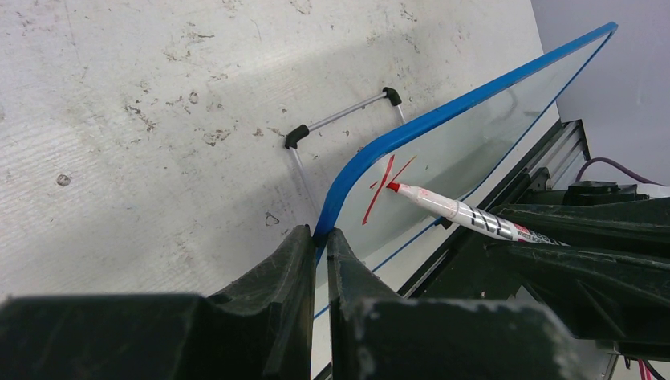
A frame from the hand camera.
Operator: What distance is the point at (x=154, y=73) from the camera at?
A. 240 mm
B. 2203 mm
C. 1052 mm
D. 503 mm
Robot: A. 240 mm
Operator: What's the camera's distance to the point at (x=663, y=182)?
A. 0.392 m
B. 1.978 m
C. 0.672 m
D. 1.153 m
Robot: C. 0.672 m
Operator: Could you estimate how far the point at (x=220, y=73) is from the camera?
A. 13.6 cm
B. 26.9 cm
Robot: B. 26.9 cm
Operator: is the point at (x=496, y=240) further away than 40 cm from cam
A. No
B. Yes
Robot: A. No
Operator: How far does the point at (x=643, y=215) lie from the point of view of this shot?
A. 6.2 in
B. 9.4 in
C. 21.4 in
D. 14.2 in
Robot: A. 6.2 in
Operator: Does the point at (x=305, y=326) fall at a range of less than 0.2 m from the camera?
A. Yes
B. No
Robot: A. Yes
